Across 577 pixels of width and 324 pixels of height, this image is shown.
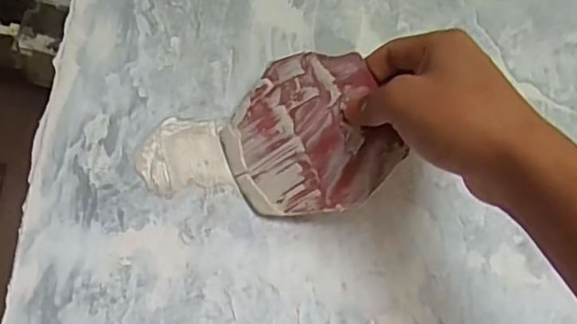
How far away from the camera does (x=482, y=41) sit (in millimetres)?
439

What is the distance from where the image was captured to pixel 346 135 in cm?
36.1

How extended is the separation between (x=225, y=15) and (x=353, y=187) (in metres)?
0.147

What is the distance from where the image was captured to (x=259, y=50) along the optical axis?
0.400 metres

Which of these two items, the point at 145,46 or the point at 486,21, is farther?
the point at 486,21

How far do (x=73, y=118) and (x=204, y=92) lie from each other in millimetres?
82

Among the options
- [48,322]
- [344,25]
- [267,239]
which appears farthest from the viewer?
[344,25]

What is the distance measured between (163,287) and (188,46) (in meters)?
0.155

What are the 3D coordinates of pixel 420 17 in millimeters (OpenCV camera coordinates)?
(95, -105, 432)

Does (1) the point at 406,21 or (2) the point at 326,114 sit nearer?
(2) the point at 326,114

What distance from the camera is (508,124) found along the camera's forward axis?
10.77 inches

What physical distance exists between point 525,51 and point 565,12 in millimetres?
53

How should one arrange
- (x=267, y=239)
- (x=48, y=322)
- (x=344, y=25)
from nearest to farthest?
1. (x=48, y=322)
2. (x=267, y=239)
3. (x=344, y=25)

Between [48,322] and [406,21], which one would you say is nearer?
[48,322]

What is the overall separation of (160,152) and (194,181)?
27 mm

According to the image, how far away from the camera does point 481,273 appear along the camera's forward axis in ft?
1.293

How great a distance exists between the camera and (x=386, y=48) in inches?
13.98

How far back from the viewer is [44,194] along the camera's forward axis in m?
0.347

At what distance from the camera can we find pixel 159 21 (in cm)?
38.9

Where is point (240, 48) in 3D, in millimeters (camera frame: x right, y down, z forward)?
(-32, -76, 397)

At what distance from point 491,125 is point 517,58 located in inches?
7.63

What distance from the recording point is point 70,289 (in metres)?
0.338

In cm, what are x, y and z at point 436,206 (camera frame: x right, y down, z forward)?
(9.9, 3.0, 39.8)
